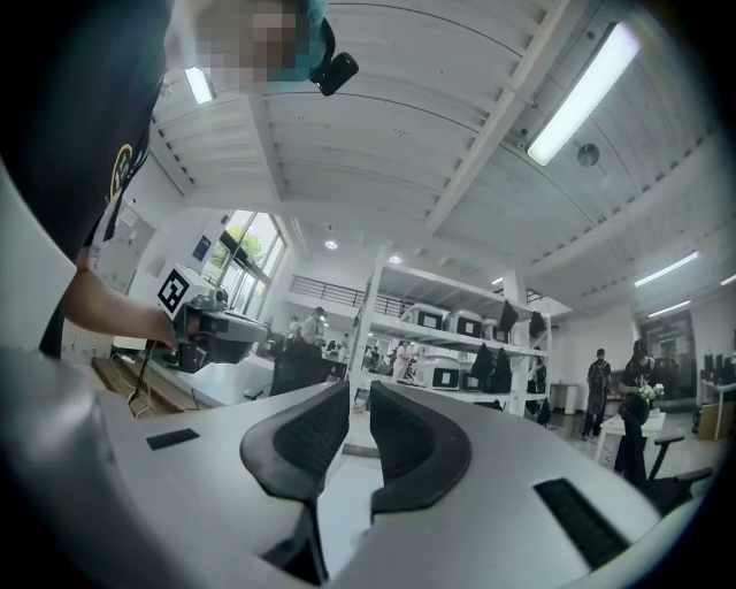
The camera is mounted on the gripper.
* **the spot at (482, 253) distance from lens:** 92.2 in
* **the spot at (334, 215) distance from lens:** 81.6 in
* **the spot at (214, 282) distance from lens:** 114.7 in
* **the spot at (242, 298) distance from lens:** 155.5 in
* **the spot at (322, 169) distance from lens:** 66.3 in
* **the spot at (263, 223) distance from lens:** 165.9 in
